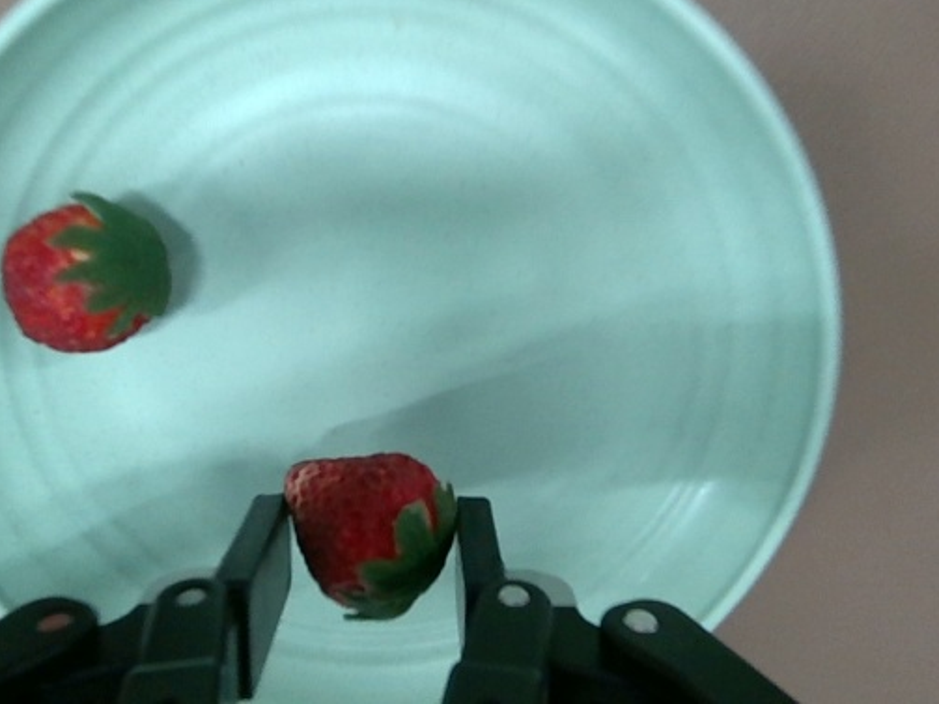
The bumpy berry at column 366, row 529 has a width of 3.2 cm.
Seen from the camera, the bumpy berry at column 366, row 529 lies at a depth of 13.9 cm.
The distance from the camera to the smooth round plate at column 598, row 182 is 16.2 cm.
